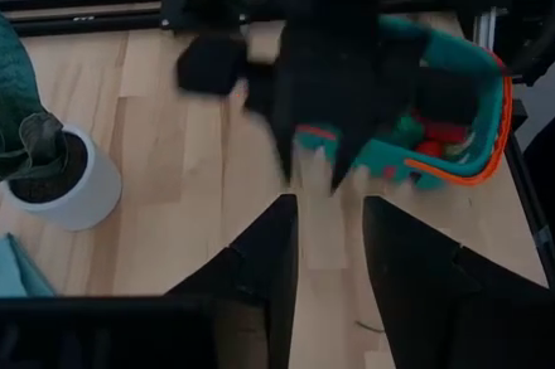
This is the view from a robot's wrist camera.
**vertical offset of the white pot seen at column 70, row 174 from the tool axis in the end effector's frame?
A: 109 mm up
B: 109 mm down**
B

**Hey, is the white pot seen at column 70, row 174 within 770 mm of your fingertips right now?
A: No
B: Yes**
B

